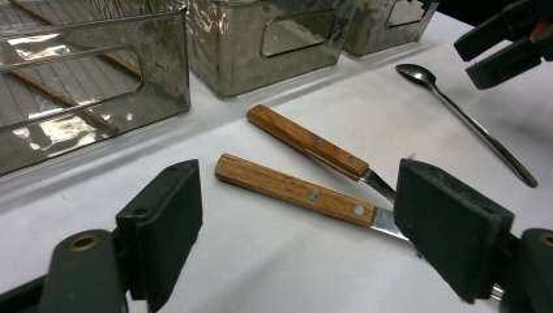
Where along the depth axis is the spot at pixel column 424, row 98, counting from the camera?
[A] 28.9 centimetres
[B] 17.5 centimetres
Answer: A
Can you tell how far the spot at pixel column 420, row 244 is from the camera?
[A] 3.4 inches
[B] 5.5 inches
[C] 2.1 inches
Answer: A
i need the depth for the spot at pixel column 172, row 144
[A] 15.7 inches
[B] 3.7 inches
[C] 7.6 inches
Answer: C
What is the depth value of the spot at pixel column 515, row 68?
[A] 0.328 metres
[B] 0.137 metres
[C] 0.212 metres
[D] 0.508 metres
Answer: C
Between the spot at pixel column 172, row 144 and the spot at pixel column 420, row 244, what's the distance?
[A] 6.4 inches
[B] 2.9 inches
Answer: A
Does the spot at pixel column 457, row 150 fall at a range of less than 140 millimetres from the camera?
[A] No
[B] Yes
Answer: A
